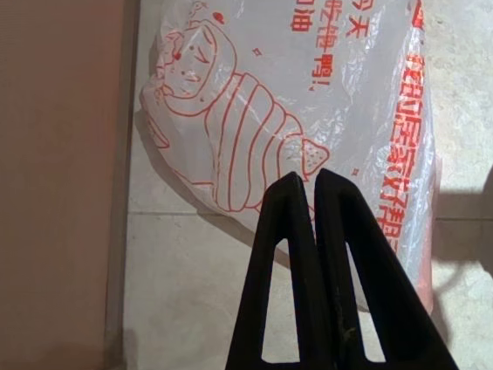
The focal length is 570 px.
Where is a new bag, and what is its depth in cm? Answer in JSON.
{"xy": [293, 85], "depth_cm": 54.8}
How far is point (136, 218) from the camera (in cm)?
67.1
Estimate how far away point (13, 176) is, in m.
0.393
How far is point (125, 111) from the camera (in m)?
0.651
